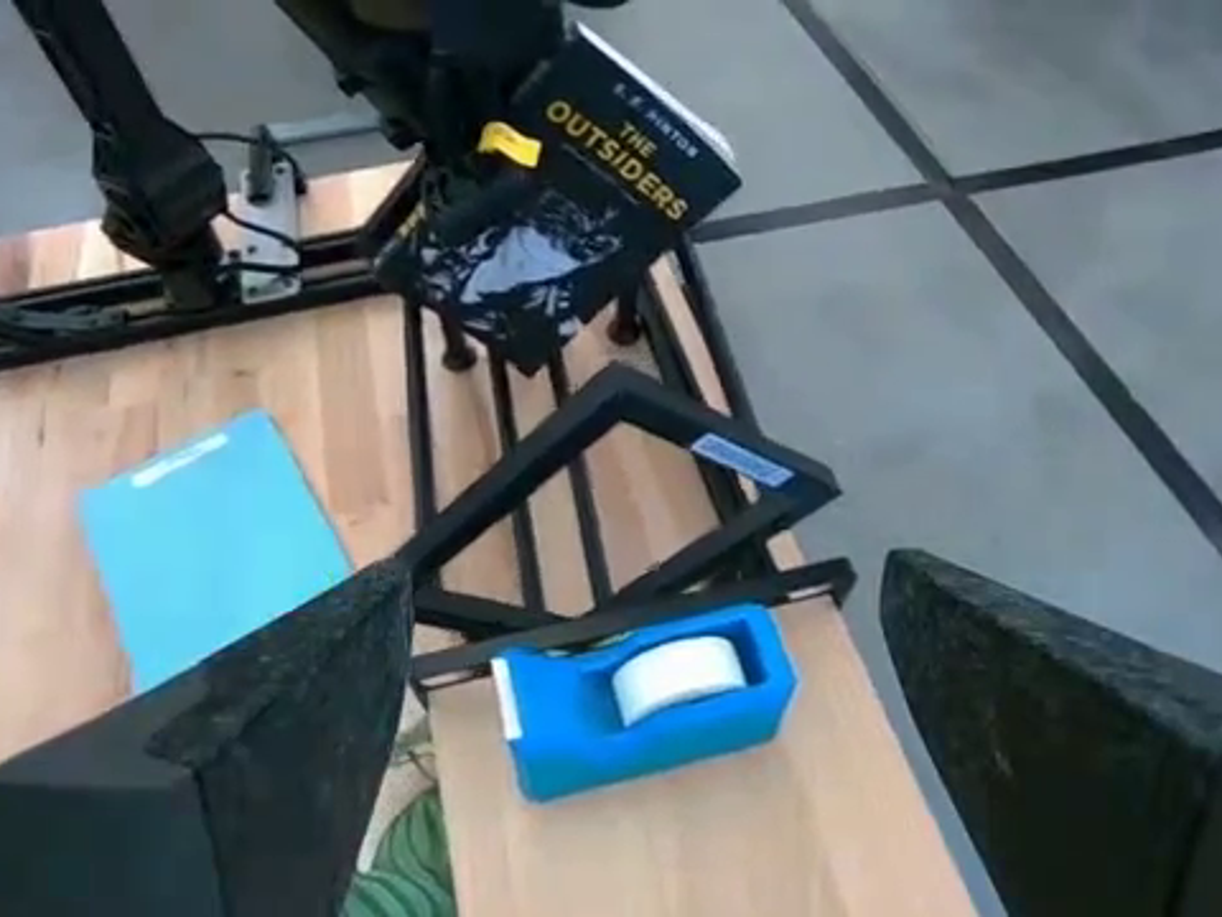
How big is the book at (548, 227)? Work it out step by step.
Actual size ≈ 20.7 cm
Edges: (464, 326), (666, 90)
Apparent size = √((666 - 464)² + (326 - 90)²) = 311 px
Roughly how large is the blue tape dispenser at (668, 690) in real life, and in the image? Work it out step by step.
Actual size ≈ 11.8 cm
Edges: (505, 731), (786, 661)
Apparent size = √((786 - 505)² + (731 - 661)²) = 290 px
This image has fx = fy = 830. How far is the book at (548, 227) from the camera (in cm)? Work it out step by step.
Distance from the camera = focal length · actual size / apparent size = 830 · 20.7 / 311 = 55.2 cm
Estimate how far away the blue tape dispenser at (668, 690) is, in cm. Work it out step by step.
Distance from the camera = focal length · actual size / apparent size = 830 · 11.8 / 290 = 33.8 cm
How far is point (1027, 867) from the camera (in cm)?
7.7
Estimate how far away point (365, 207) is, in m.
0.807
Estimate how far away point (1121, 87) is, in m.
2.299
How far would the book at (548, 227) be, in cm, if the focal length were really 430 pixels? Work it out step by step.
Distance from the camera = focal length · actual size / apparent size = 430 · 20.7 / 311 = 28.6 cm
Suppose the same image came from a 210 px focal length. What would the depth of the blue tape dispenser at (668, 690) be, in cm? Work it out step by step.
Distance from the camera = focal length · actual size / apparent size = 210 · 11.8 / 290 = 8.5 cm
